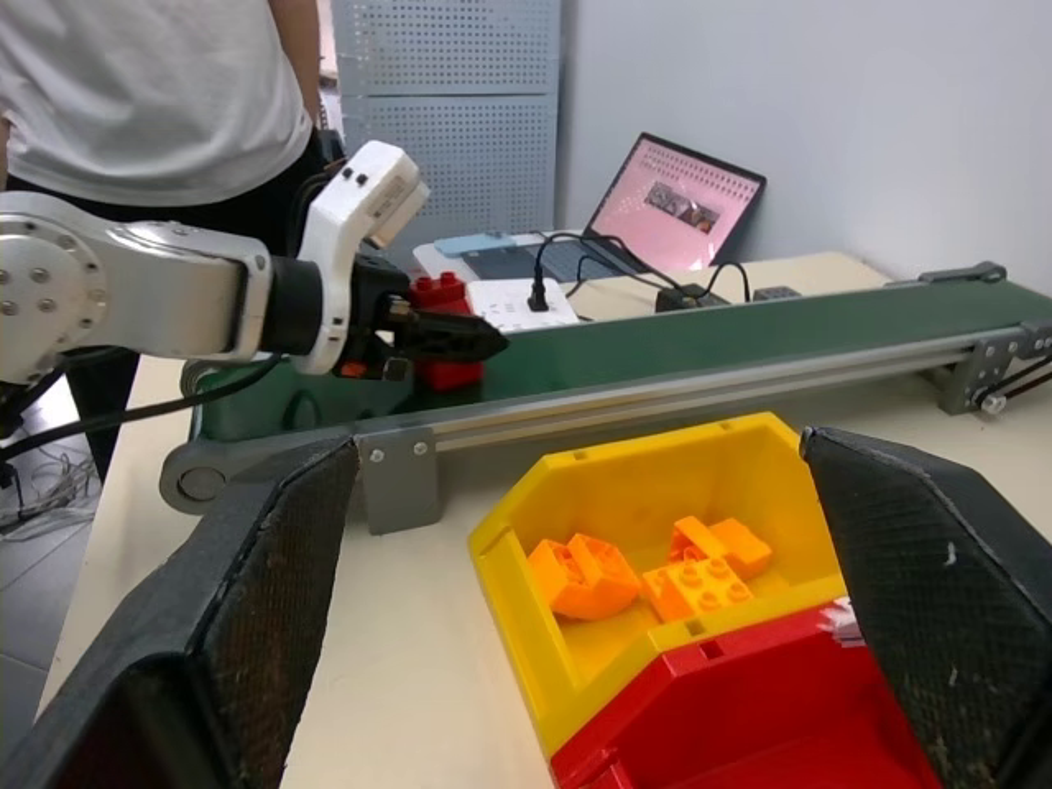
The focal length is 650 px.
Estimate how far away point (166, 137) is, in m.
0.804
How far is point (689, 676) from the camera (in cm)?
22.3
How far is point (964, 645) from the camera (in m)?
0.066
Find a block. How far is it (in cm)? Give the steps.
Location: (747, 558)
Opposite edges: (724, 522), (761, 572)
Apparent span = √((761 − 724)² + (572 − 522)²) = 62 px
Real span ≈ 3.3 cm
Distance from the camera = focal length × real span ÷ apparent span = 650 × 3.3 ÷ 62 = 34.6 cm
